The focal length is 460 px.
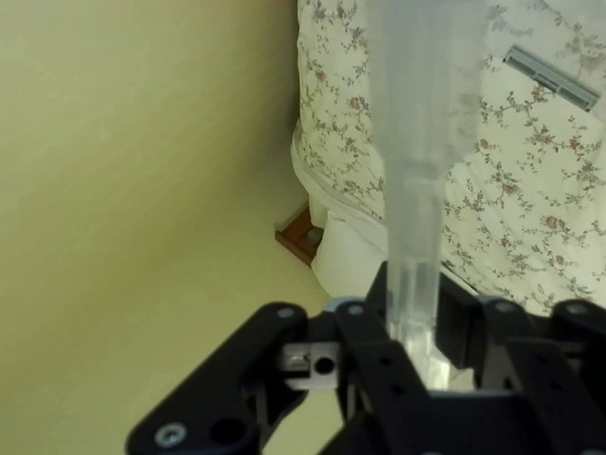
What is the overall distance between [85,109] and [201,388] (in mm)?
1127

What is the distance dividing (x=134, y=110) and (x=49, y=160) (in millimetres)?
234

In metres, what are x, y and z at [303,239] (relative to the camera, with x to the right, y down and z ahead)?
(0.003, 0.053, 1.974)

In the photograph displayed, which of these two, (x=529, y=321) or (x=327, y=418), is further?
(x=327, y=418)

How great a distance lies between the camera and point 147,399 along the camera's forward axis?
179.1cm

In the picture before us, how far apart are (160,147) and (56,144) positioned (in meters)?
0.324

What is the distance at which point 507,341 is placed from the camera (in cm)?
10.6

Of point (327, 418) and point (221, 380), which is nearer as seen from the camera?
point (221, 380)

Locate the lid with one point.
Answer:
(419, 158)

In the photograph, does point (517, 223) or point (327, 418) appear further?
point (327, 418)

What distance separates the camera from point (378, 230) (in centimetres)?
153.2

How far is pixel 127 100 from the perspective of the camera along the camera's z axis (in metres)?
1.156

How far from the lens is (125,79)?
1112 millimetres

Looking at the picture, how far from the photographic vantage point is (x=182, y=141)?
1.427 metres

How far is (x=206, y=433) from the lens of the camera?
8.8 cm

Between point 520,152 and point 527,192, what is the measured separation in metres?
0.119

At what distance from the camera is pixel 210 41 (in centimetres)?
123.9

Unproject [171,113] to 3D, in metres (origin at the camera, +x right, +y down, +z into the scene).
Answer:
(-0.365, -0.318, 1.311)
